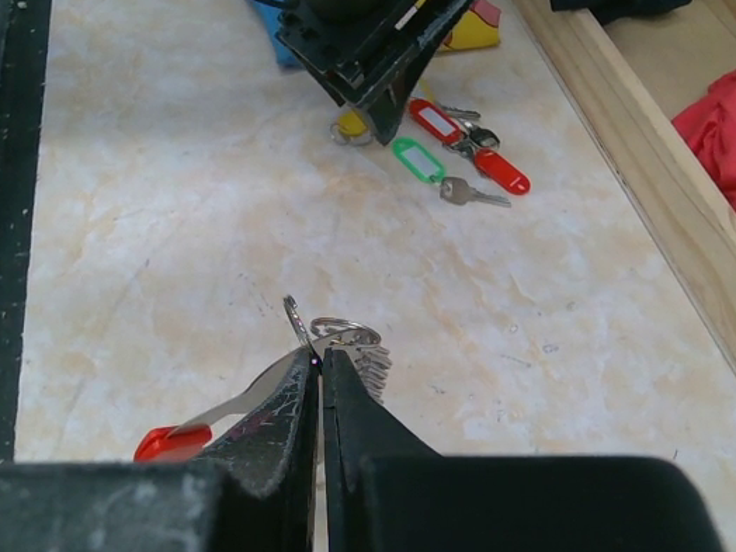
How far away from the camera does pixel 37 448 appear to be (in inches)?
10.65

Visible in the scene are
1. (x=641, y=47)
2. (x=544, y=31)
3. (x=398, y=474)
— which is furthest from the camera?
(x=641, y=47)

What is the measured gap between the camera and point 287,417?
0.310ft

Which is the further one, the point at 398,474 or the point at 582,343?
the point at 582,343

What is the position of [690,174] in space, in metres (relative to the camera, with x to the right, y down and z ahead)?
(0.216, -0.068, 0.379)

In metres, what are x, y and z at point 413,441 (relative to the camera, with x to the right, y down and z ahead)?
(0.007, 0.026, 0.086)

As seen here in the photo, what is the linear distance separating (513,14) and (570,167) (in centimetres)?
19.5

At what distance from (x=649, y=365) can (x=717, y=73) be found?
33.7 cm

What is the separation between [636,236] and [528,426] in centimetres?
18.2

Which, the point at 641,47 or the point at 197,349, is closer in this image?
the point at 197,349

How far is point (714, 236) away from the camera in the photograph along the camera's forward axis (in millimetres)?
364

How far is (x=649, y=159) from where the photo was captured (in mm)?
408

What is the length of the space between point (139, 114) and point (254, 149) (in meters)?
0.092

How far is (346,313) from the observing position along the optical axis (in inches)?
13.42

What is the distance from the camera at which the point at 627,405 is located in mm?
338

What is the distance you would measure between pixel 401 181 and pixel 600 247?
0.150 meters

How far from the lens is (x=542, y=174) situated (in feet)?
1.419

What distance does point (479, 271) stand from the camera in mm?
374

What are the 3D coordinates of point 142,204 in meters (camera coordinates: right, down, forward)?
(-0.151, -0.048, 0.360)

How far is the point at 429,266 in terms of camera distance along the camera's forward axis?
369 mm

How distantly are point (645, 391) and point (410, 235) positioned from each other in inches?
6.96

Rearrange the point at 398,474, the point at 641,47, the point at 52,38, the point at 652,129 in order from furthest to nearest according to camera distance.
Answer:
the point at 641,47
the point at 52,38
the point at 652,129
the point at 398,474

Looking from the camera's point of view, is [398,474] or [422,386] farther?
[422,386]
